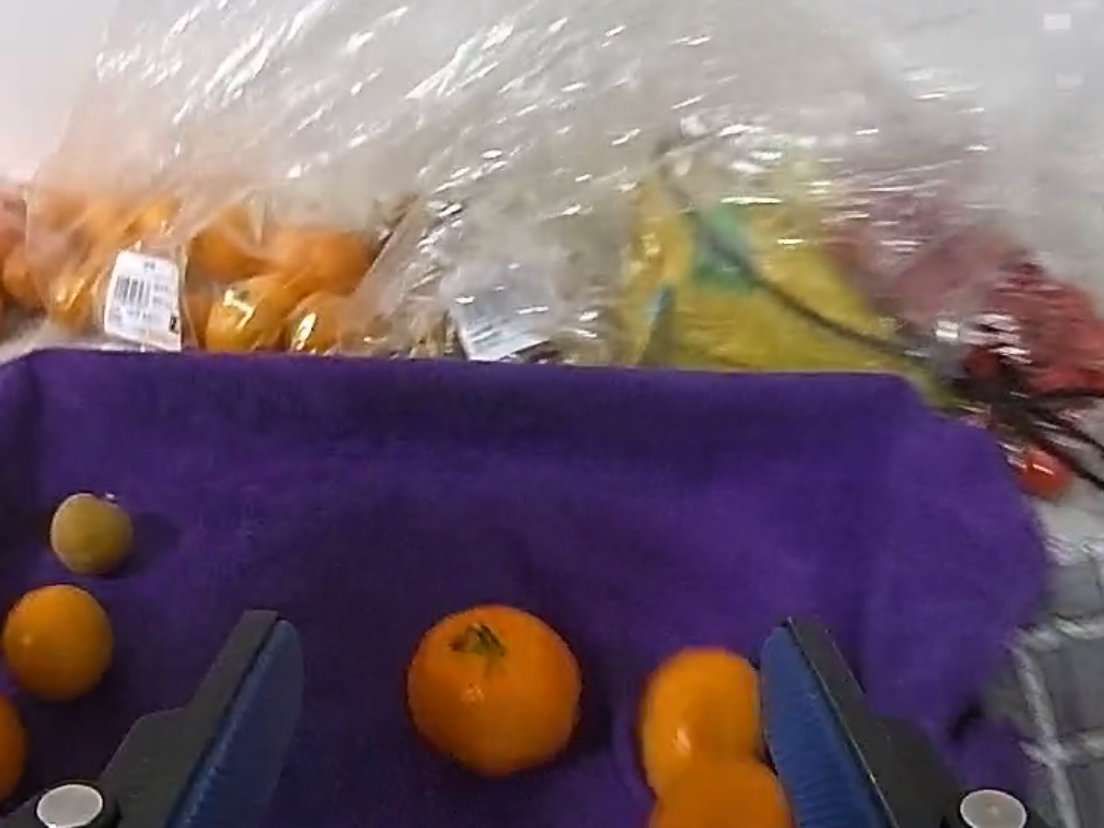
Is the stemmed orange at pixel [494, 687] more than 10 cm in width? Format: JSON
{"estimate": false}

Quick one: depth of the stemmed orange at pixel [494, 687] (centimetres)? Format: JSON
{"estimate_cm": 21.1}

